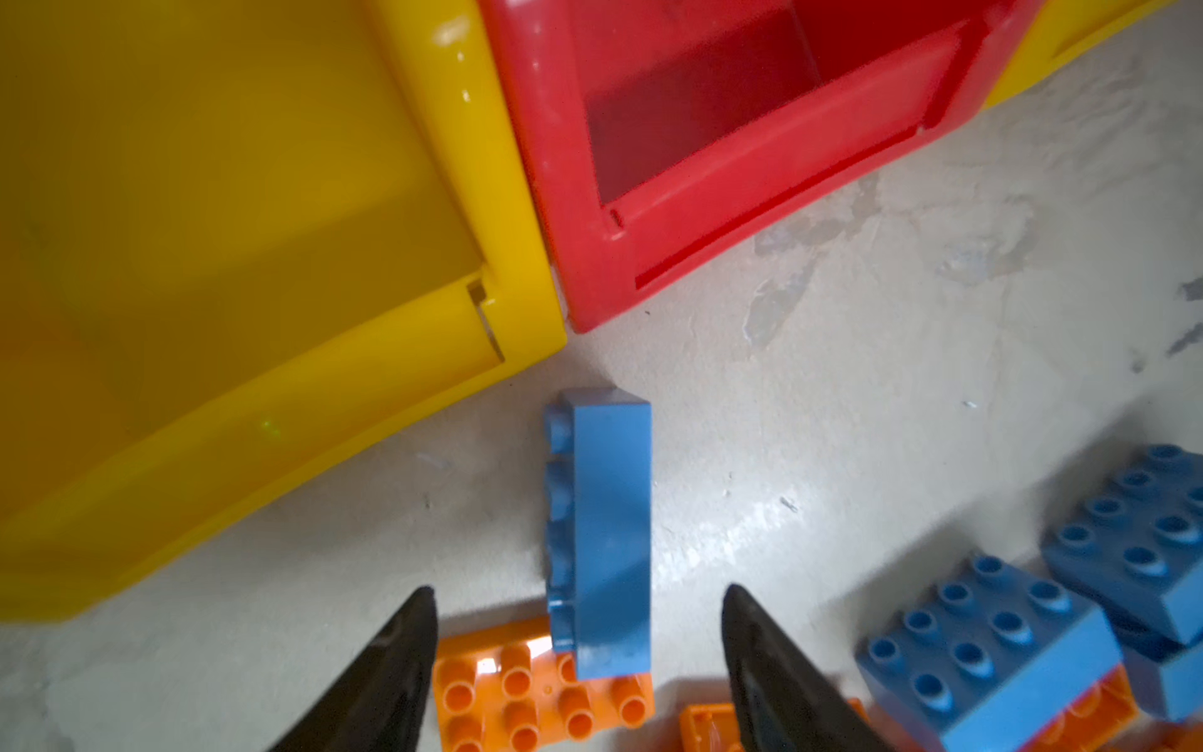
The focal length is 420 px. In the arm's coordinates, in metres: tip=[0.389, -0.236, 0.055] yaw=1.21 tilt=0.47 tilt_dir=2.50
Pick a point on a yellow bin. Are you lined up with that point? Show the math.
Yellow bin: pixel (273, 259)
Going straight down, the gripper lands at: (569, 586)
Error right in the picture ≈ -0.077 m
Error up in the picture ≈ 0.076 m
Picture right, in the arm's axes = (cos(yaw), sin(yaw)) = (cos(1.21), sin(1.21)) = (0.353, 0.936)
Picture up, in the arm's axes = (-sin(yaw), cos(yaw)) = (-0.936, 0.353)
Move = error right * picture right + error up * picture up = -0.077 * (0.353, 0.936) + 0.076 * (-0.936, 0.353) = (-0.098, -0.045) m
Target = tip + move = (0.389, -0.236) + (-0.098, -0.045) = (0.291, -0.281) m
Distance to move = sqrt((-0.098)^2 + (-0.045)^2) = 0.108 m
Lined up (within 0.02 m)? 0.108 >= 0.02, so no
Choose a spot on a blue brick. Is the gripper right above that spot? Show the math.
Blue brick: pixel (996, 653)
Going straight down, the gripper lands at: (569, 586)
Error right in the picture ≈ 0.135 m
Error up in the picture ≈ -0.034 m
Picture right, in the arm's axes = (cos(yaw), sin(yaw)) = (cos(1.21), sin(1.21)) = (0.353, 0.936)
Picture up, in the arm's axes = (-sin(yaw), cos(yaw)) = (-0.936, 0.353)
Move = error right * picture right + error up * picture up = 0.135 * (0.353, 0.936) + (-0.034) * (-0.936, 0.353) = (0.079, 0.114) m
Target = tip + move = (0.389, -0.236) + (0.079, 0.114) = (0.468, -0.122) m
Distance to move = sqrt(0.079^2 + 0.114^2) = 0.139 m
Lined up (within 0.02 m)? 0.139 >= 0.02, so no
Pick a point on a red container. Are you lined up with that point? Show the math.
Red container: pixel (708, 87)
Going straight down, the gripper lands at: (569, 586)
Error right in the picture ≈ 0.047 m
Error up in the picture ≈ 0.129 m
Picture right, in the arm's axes = (cos(yaw), sin(yaw)) = (cos(1.21), sin(1.21)) = (0.353, 0.936)
Picture up, in the arm's axes = (-sin(yaw), cos(yaw)) = (-0.936, 0.353)
Move = error right * picture right + error up * picture up = 0.047 * (0.353, 0.936) + 0.129 * (-0.936, 0.353) = (-0.104, 0.090) m
Target = tip + move = (0.389, -0.236) + (-0.104, 0.090) = (0.285, -0.146) m
Distance to move = sqrt((-0.104)^2 + 0.090^2) = 0.138 m
Lined up (within 0.02 m)? 0.138 >= 0.02, so no
